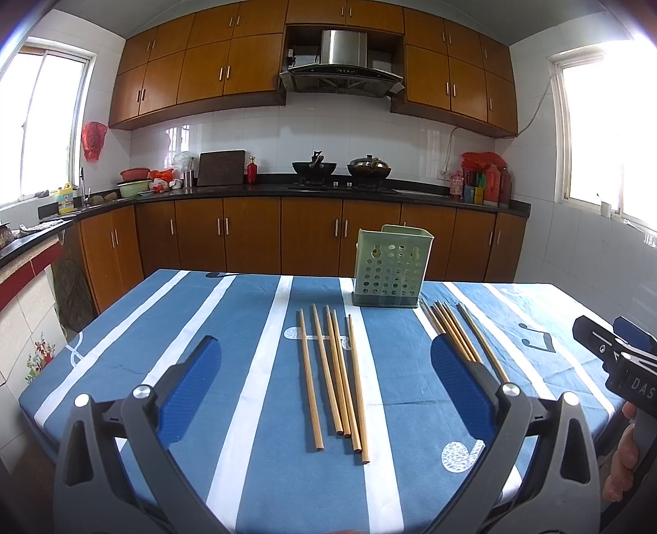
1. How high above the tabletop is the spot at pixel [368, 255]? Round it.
About 0.10 metres.
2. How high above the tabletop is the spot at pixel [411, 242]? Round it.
About 0.13 metres.
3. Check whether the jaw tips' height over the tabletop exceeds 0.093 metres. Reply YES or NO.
YES.
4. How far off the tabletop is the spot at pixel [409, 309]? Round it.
About 0.00 metres.
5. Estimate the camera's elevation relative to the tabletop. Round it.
About 0.23 metres.
